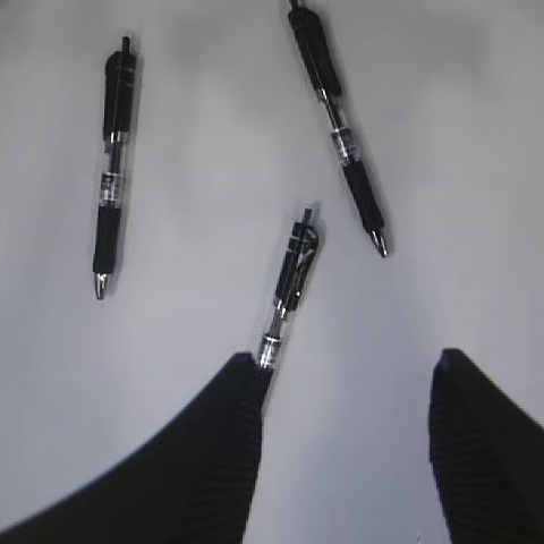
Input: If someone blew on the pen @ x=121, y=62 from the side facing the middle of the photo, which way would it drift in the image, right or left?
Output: left
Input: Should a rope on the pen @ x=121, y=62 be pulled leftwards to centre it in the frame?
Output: no
